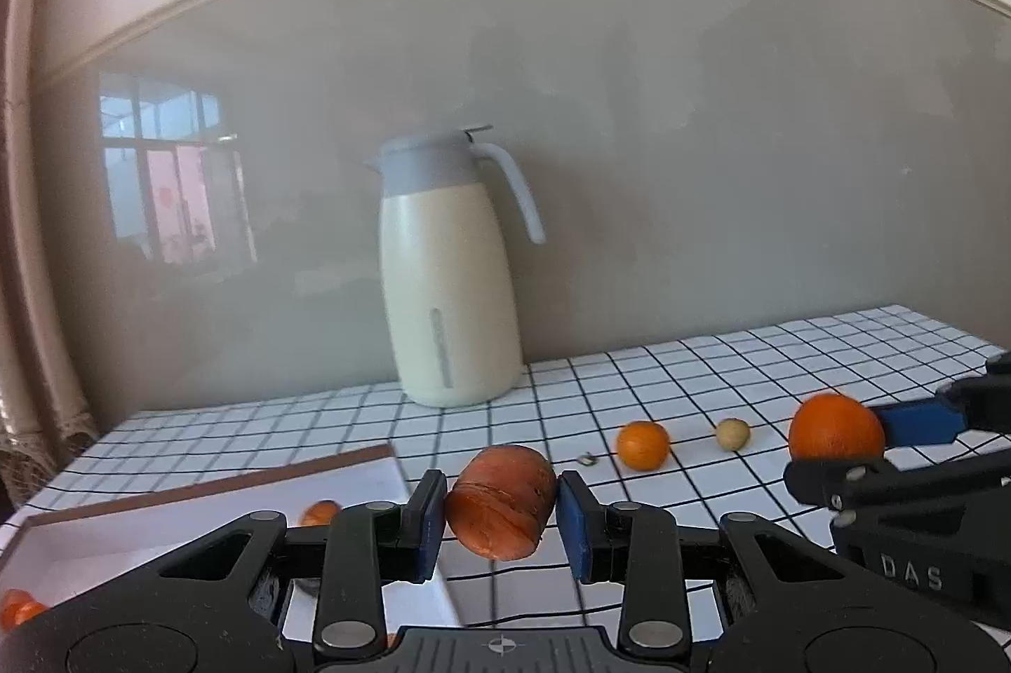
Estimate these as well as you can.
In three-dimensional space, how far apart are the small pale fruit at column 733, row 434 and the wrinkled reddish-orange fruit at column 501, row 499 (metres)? 0.290
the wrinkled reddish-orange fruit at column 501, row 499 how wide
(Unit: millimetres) 28
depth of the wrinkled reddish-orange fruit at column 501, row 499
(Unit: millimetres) 137
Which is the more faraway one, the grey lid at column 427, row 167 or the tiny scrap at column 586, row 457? grey lid
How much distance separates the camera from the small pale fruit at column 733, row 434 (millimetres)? 368
